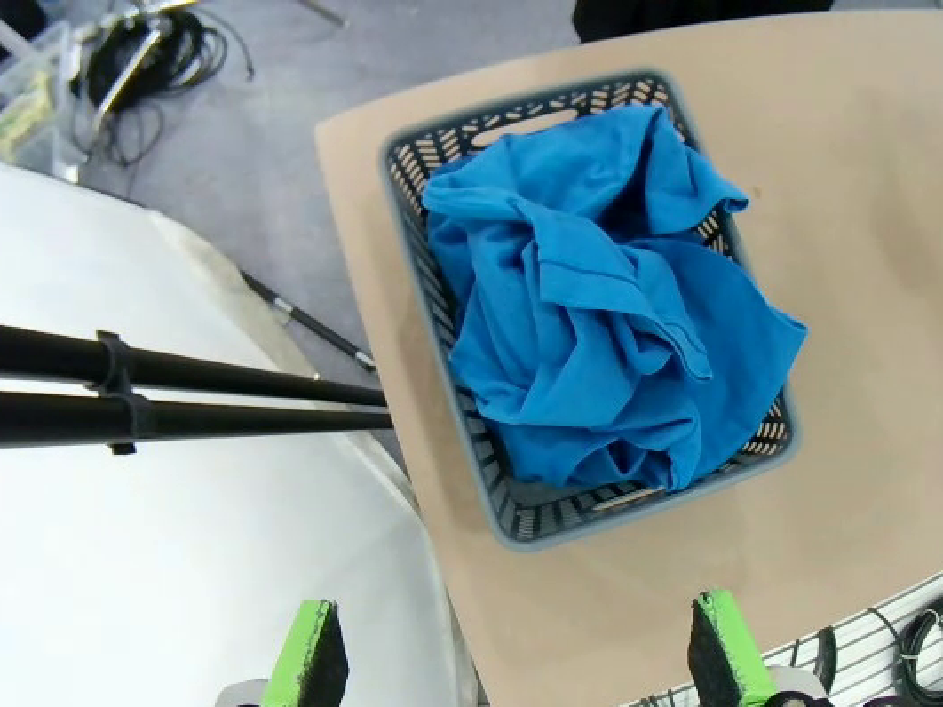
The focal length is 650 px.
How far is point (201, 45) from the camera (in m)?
1.39
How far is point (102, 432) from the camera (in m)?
0.27
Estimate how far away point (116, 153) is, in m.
1.39
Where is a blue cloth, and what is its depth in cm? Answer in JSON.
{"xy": [620, 354], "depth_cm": 38.2}
